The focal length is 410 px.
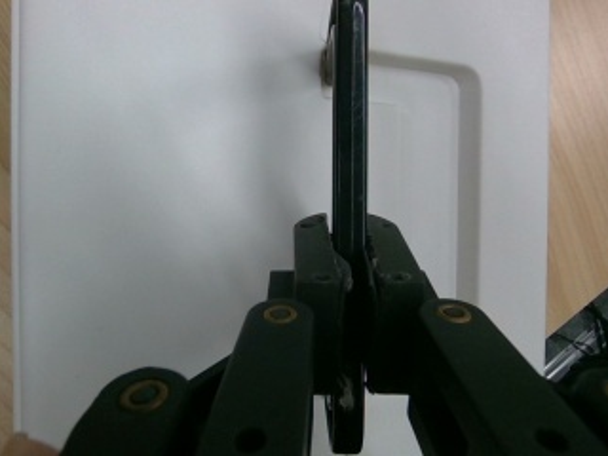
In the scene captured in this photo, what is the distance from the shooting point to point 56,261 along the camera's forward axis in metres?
0.122

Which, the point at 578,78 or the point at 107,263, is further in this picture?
the point at 578,78

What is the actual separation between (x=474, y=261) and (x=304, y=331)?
132mm

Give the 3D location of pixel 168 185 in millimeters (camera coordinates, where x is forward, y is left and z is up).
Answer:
(134, 44, 14)

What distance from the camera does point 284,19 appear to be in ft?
0.504

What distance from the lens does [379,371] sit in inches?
3.14

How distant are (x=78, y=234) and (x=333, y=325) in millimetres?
89

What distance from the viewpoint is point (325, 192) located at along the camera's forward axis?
163 millimetres

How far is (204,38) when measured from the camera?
0.451 ft

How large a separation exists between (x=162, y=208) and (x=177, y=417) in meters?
0.092

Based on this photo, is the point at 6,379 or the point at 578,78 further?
the point at 578,78

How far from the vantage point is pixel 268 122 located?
150mm

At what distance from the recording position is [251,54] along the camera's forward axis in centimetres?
14.5

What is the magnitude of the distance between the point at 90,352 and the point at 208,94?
0.092 metres

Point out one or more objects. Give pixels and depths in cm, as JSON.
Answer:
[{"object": "thin black handle", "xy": [348, 122], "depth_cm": 8.7}]

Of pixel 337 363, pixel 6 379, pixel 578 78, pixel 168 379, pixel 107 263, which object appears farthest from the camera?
pixel 578 78

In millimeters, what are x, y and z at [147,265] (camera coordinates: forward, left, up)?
(134, 51, -12)

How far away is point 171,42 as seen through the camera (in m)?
0.132
